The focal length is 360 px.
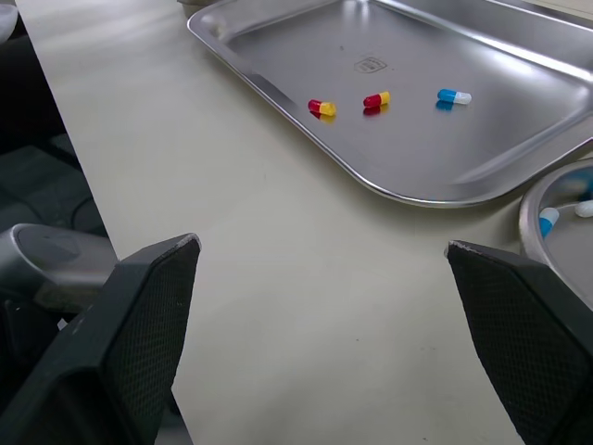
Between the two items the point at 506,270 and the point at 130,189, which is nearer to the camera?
the point at 506,270

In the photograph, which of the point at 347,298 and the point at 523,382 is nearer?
the point at 523,382

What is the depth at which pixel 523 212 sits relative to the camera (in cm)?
14.3

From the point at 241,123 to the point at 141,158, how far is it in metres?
0.07

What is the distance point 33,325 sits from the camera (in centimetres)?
26.3

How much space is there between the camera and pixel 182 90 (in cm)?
28.8

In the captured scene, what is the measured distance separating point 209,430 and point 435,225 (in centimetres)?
12.7

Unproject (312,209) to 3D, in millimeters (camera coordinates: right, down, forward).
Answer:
(8, -8, 188)

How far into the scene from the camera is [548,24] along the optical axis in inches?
9.57

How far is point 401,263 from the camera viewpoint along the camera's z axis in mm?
159

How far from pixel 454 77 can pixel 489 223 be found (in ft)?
0.45

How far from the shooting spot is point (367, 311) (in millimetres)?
147

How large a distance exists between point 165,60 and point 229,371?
0.973 feet

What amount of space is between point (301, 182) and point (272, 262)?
0.06 meters

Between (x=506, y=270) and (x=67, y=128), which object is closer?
(x=506, y=270)

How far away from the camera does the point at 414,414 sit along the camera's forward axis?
0.381 ft

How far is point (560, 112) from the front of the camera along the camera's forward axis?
0.21m

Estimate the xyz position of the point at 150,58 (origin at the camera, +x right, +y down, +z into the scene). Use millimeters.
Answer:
(-138, -155, 336)

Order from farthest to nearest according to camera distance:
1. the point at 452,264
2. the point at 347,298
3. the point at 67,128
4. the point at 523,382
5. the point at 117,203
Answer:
the point at 67,128, the point at 117,203, the point at 347,298, the point at 452,264, the point at 523,382

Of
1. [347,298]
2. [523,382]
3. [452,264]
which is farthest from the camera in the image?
[347,298]

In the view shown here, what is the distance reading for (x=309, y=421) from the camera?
124 millimetres

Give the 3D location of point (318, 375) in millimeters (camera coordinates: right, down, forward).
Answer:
(7, 56, 134)

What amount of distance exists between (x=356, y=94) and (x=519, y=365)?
217 mm
